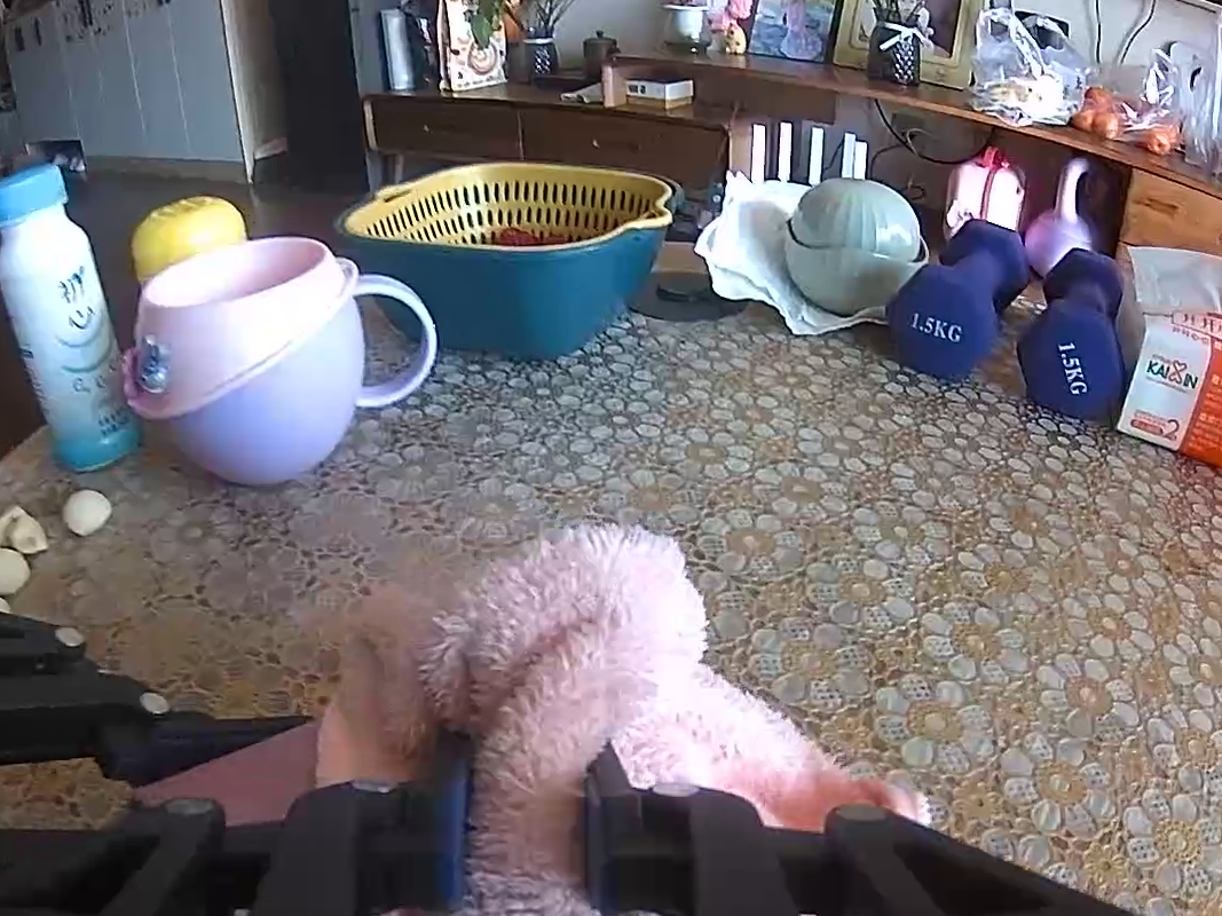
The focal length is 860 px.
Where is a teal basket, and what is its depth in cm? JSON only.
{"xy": [592, 202], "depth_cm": 52.0}
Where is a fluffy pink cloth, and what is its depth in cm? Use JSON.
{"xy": [574, 647], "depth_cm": 13.6}
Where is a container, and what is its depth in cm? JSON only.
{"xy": [45, 269], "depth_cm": 34.6}
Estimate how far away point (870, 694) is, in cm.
27.0
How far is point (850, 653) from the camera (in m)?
0.286
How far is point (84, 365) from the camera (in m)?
0.379
